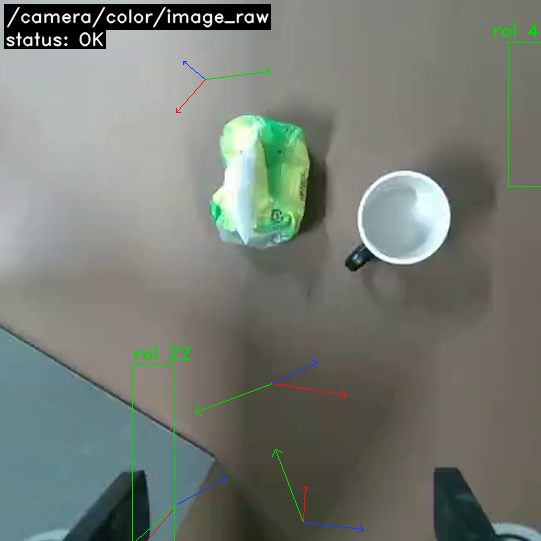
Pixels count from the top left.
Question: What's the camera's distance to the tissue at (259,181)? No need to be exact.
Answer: Close to 20 in.

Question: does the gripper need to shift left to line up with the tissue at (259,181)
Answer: Yep

